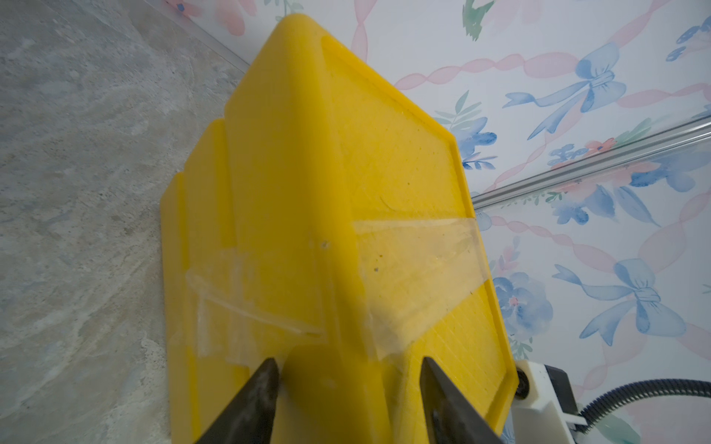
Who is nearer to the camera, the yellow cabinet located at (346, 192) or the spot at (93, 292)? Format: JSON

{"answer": "yellow cabinet located at (346, 192)"}

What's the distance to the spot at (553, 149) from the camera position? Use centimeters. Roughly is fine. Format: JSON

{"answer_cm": 58}

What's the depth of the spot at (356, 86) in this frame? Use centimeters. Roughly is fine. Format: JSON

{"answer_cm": 12}

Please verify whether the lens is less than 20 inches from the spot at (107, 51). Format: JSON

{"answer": true}

